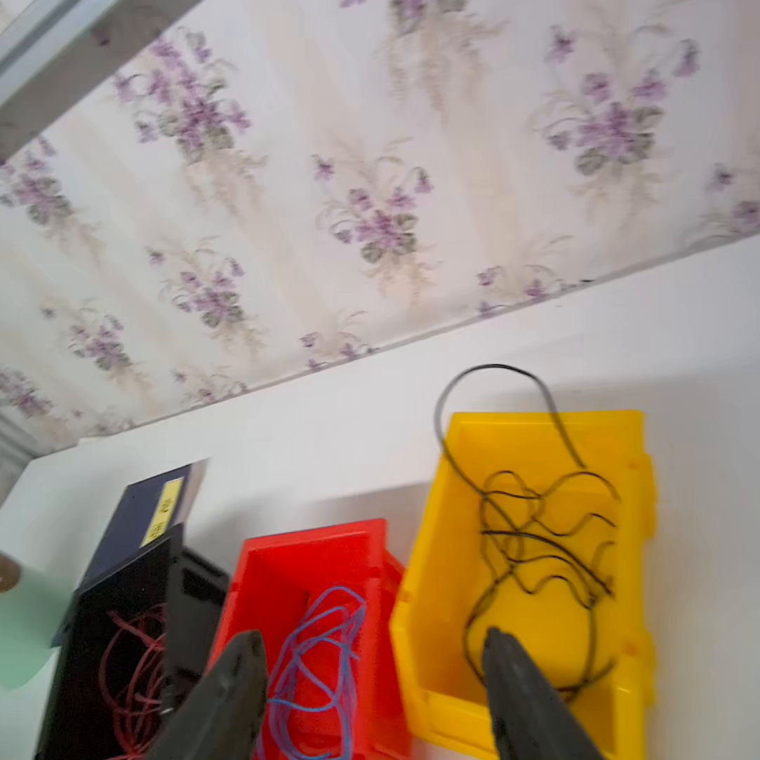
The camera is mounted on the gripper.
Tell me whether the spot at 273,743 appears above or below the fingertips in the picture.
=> below
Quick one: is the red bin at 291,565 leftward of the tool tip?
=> yes
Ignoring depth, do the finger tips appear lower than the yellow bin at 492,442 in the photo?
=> yes
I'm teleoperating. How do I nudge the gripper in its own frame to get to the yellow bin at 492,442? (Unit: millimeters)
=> 85 mm right, 85 mm down, 209 mm forward
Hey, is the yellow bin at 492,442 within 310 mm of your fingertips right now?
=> yes
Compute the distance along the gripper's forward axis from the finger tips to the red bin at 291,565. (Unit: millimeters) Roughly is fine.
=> 197 mm
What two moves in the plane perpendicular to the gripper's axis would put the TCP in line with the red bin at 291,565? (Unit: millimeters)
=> 56 mm left, 179 mm down
